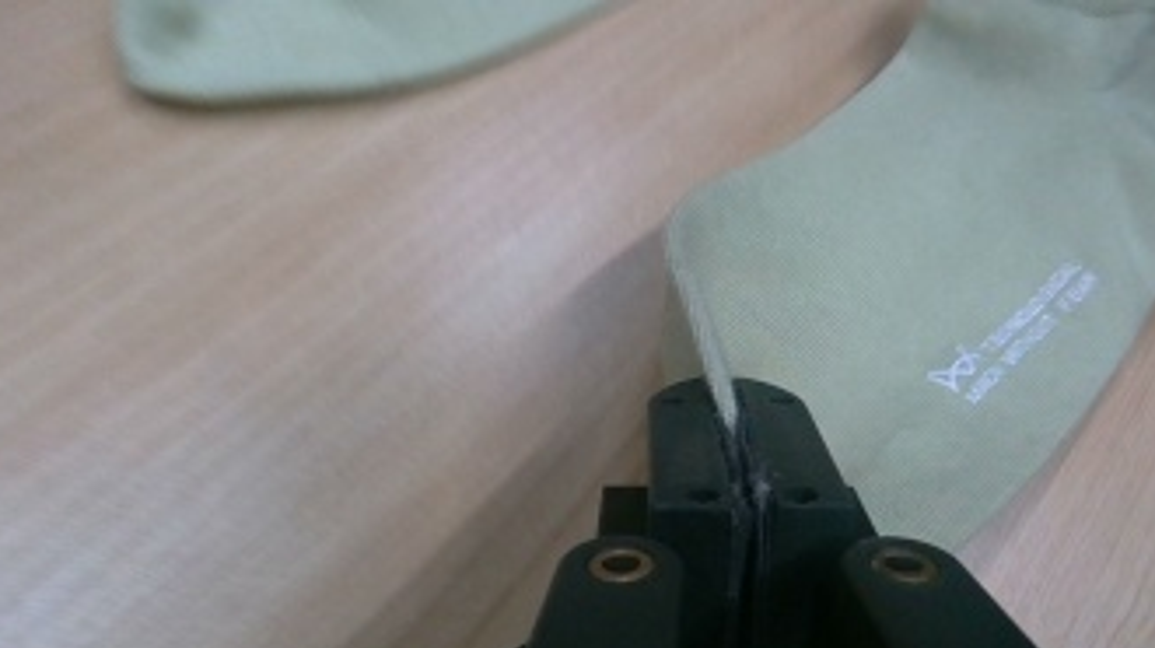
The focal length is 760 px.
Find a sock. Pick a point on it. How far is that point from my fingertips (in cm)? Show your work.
Where the fingertips would meet: at (712, 471), depth ≈ 11.4 cm
Sock: at (929, 264), depth ≈ 15.8 cm
Forward = object depth − fingertip depth = 15.8 − 11.4 = 4.4 cm
Right of the fingertips ≈ 4.9 cm
Down from the fingertips ≈ -4.0 cm
Distance = √(forward² + right² + down²) = √(4.4² + 4.9² + (-4.0)²) = 7.7 cm
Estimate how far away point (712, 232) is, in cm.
14.4
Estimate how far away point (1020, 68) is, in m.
0.174
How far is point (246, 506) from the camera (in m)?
0.119
